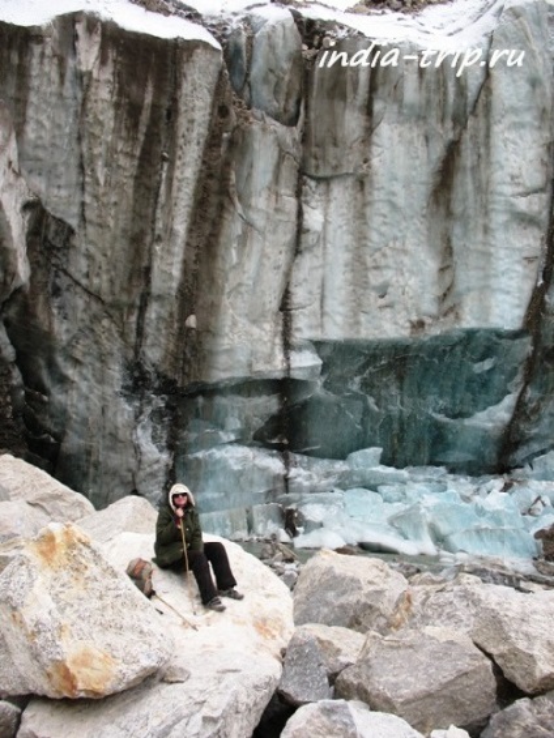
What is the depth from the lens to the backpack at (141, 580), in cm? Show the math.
Edge pixels: (129, 562), (155, 595)
Actual span parallel to the image plane ≈ 26.7 cm
Apparent span = √((155 − 129)² + (595 − 562)²) = 42 px
Focal length ≈ 810 px
Distance = focal length × actual span ÷ apparent span = 810 × 26.7 ÷ 42 = 514.9 cm
